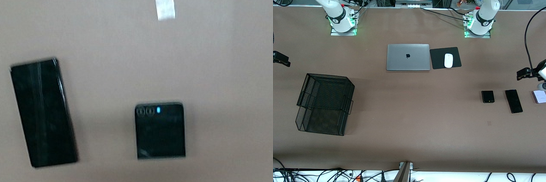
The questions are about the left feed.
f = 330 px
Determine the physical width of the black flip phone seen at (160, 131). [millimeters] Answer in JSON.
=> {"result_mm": 70}
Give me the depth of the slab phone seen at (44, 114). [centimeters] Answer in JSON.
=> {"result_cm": 48.9}
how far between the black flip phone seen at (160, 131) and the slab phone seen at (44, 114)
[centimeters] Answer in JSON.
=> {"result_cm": 17.1}
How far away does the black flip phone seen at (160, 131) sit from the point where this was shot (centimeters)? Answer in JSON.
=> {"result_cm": 47.9}
